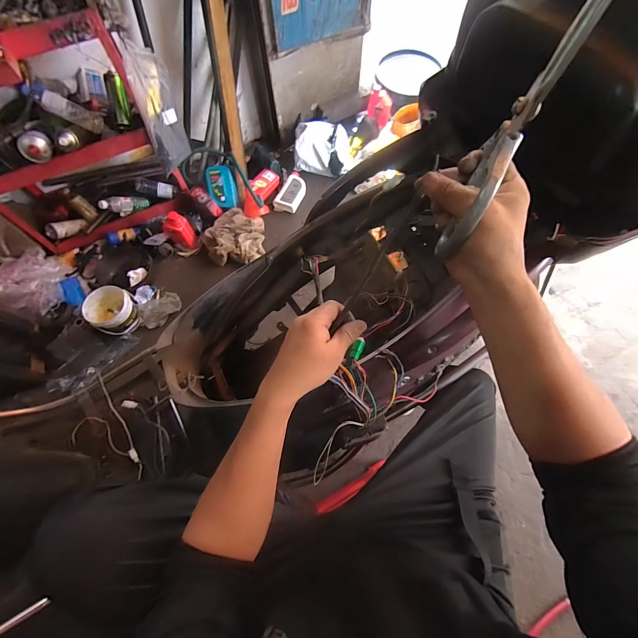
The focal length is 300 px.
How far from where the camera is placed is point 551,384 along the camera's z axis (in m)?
0.273

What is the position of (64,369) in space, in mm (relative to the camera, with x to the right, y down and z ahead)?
(-1010, 198, 1188)

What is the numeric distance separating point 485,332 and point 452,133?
39.0 centimetres

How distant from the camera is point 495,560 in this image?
0.442 metres

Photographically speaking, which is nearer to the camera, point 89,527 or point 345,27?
point 89,527

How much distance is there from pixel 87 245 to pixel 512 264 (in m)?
1.624

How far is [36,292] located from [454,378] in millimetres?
1513

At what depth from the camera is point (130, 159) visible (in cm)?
144.9

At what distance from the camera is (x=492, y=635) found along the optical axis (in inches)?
8.82

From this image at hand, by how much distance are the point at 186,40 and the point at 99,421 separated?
1.427 metres

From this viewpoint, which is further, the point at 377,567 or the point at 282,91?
the point at 282,91

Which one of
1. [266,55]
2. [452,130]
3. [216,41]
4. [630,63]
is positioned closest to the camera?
[630,63]

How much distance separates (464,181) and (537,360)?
0.181 m

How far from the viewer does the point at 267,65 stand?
133.4 cm

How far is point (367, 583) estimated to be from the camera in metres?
0.301

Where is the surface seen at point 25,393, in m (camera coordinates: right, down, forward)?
(-1.156, 0.295, 1.181)

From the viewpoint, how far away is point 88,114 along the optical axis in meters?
1.045

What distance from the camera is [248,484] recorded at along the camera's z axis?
0.326 meters

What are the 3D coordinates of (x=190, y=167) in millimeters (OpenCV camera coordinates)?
(-679, -799, 1580)

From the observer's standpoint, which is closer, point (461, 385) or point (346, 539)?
point (346, 539)

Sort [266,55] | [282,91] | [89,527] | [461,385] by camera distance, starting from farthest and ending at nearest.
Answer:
[282,91], [266,55], [461,385], [89,527]

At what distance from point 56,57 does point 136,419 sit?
4.386ft

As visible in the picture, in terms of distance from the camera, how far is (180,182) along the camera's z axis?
133.0cm
